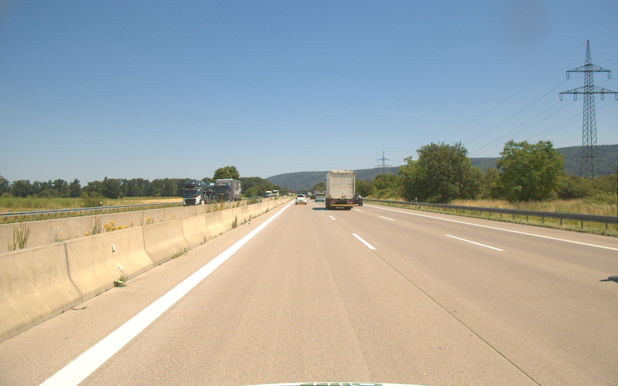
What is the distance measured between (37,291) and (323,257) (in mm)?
7421

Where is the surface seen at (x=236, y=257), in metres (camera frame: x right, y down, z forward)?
(-1.90, 1.58, 12.79)

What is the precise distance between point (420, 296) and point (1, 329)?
5486 millimetres

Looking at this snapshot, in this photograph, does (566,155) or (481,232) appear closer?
(481,232)

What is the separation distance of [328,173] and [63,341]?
50137 mm

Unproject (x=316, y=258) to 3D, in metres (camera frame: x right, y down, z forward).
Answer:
(0.06, 1.58, 12.63)

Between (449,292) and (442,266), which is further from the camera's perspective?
(442,266)

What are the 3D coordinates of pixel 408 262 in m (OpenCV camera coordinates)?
(2.16, 1.59, 11.91)

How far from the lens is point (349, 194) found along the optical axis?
2037 inches

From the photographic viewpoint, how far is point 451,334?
577 centimetres

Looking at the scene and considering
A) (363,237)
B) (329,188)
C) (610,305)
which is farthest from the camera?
(329,188)

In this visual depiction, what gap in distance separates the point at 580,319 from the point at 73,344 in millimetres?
5937

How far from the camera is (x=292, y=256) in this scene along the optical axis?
42.6 feet

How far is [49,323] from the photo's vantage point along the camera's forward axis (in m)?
6.04

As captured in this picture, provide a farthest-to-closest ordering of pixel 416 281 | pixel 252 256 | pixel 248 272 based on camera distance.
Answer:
pixel 252 256 → pixel 248 272 → pixel 416 281

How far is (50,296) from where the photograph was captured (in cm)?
645

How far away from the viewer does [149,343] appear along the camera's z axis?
535cm

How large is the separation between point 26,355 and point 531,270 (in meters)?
9.39

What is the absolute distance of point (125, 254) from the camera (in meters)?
9.53

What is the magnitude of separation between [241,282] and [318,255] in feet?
14.6

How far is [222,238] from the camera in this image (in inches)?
709

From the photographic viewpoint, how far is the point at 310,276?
9.76 metres

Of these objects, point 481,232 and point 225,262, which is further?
point 481,232
